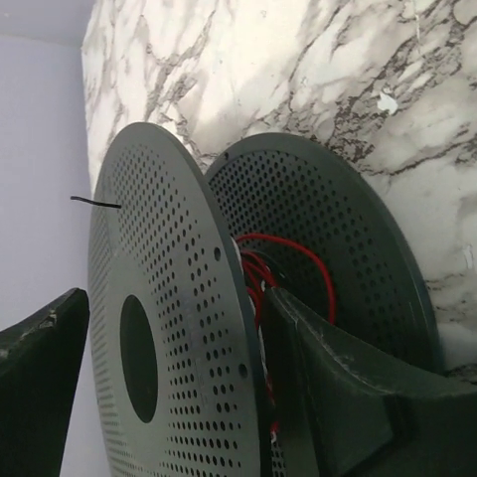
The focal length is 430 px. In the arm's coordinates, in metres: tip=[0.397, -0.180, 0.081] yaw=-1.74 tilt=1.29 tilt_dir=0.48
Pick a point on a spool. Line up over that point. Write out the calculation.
Spool: pixel (171, 329)
Where the gripper would land: (177, 298)
Gap right in the picture ≈ 0.006 m
Gap up in the picture ≈ -0.009 m
Picture right, in the arm's axes = (cos(yaw), sin(yaw)) = (cos(-1.74), sin(-1.74)) = (-0.168, -0.986)
Picture up, in the arm's axes = (-sin(yaw), cos(yaw)) = (0.986, -0.168)
Move = gap right · picture right + gap up · picture up = 0.006 · (-0.168, -0.986) + (-0.009) · (0.986, -0.168) = (-0.010, -0.004) m
Goal = tip + move = (0.397, -0.180) + (-0.010, -0.004) = (0.387, -0.184) m
Distance to move = √((-0.010)² + (-0.004)²) = 0.011 m
Already lined up (within 0.02 m)? 0.011 < 0.02, so yes
